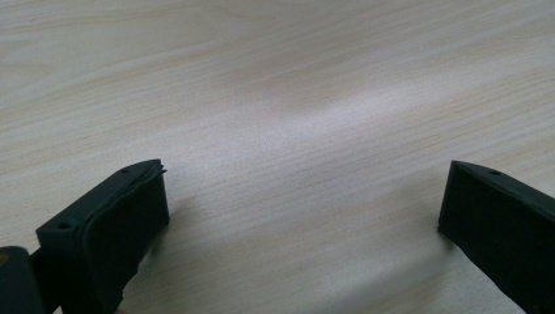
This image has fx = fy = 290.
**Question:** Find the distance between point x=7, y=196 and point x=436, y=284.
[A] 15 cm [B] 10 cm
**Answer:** A

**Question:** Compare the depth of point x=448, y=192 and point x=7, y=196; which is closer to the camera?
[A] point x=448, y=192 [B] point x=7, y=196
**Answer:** A

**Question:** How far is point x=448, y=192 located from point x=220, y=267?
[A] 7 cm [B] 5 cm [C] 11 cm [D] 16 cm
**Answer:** A

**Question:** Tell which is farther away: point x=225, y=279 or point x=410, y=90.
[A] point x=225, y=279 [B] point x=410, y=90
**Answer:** B

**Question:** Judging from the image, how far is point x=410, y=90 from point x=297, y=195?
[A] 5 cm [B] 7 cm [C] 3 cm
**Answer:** B

